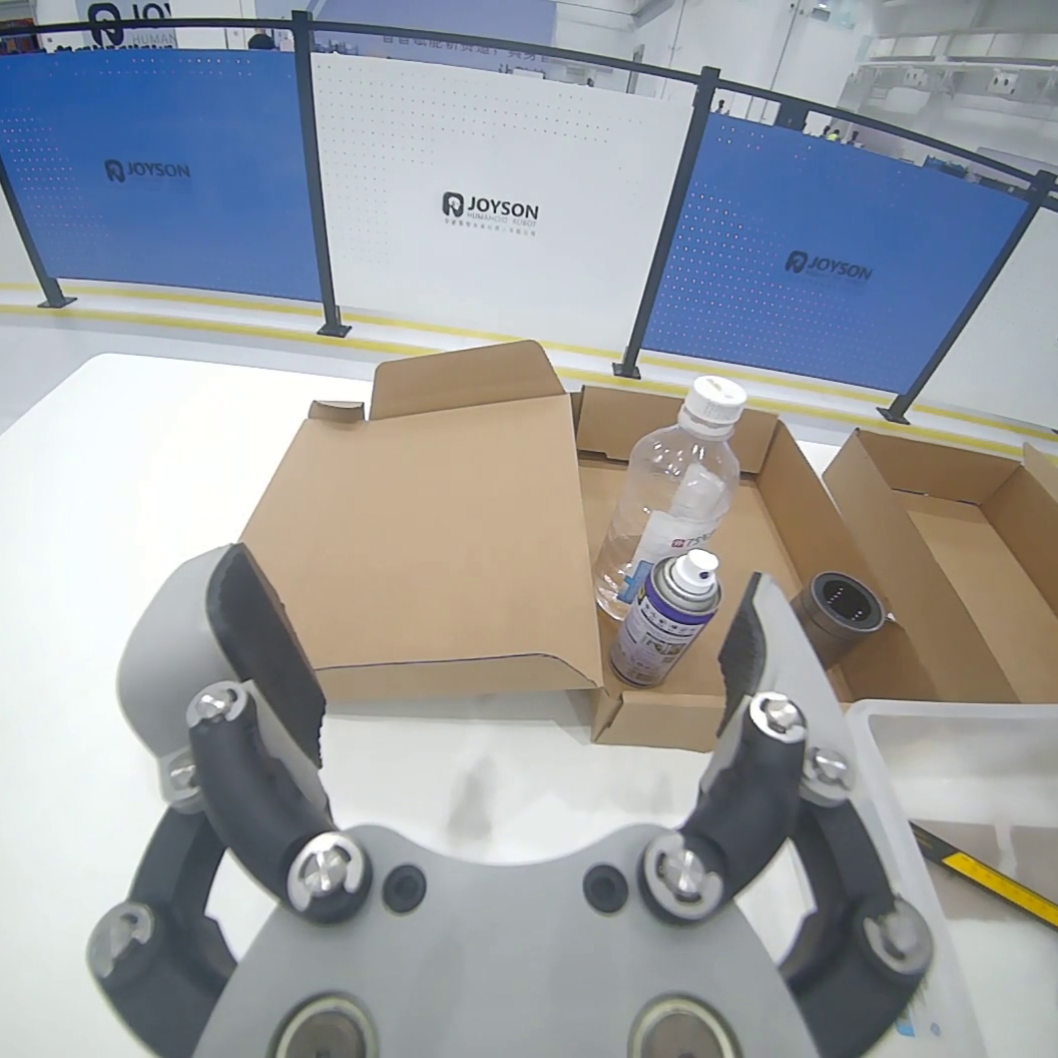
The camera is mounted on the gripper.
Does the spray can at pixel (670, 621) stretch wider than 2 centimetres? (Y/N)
Y
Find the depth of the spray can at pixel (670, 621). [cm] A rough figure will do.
27 centimetres
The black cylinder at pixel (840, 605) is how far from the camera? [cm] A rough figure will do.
33 centimetres
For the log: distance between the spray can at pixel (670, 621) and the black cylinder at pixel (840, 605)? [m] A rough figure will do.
0.15 metres
